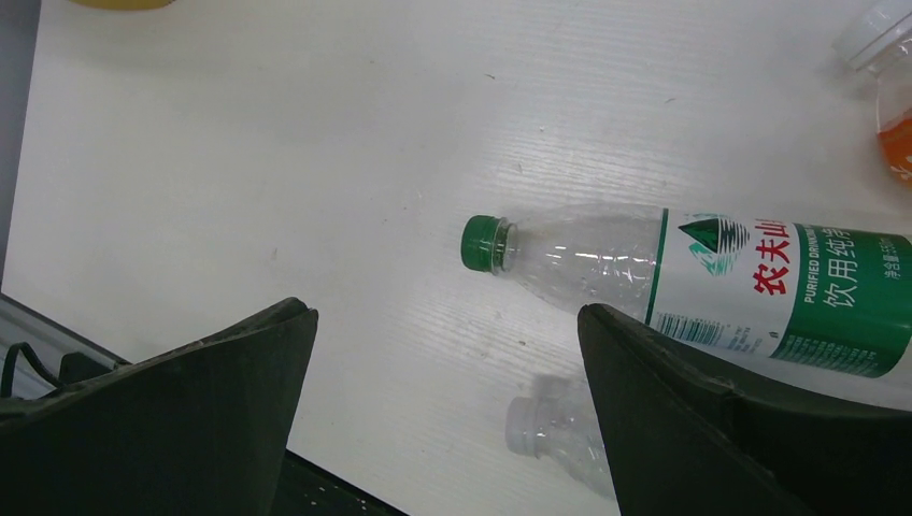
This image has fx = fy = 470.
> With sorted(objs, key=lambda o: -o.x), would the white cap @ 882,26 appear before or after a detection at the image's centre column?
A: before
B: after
A
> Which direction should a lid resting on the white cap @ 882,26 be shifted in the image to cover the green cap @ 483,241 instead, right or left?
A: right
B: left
B
